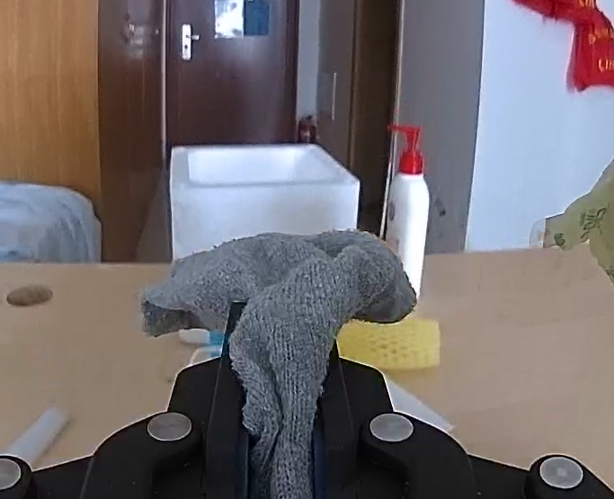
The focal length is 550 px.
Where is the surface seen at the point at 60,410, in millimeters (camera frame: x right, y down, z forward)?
(-199, 138, 412)

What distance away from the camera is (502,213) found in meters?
1.90

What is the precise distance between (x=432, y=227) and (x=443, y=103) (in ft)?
1.64

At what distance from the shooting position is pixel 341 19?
10.972 ft

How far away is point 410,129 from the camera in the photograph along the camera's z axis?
587mm

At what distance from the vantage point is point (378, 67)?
10.070ft

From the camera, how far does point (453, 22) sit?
1864 mm

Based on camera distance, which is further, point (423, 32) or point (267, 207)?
point (423, 32)

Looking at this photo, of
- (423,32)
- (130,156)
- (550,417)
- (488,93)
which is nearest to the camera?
(550,417)

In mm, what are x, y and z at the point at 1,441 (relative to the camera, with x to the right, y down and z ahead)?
(-230, 155, 362)

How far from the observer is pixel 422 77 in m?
2.20

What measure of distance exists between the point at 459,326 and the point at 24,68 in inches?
62.19

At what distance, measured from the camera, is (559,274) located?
0.71 metres

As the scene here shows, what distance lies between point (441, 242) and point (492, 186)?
1.105 ft

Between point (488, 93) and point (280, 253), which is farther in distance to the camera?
point (488, 93)

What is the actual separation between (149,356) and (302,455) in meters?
0.46

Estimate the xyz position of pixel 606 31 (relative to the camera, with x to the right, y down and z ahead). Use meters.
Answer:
(1.069, -0.726, 1.628)

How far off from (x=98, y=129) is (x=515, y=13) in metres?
1.44

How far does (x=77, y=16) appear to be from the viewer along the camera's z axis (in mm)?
1518

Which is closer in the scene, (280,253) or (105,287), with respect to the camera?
(280,253)

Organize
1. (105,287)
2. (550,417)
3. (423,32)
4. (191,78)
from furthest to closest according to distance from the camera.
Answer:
(191,78), (423,32), (105,287), (550,417)

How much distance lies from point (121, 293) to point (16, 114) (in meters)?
1.31

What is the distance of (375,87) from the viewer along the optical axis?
3.11 metres
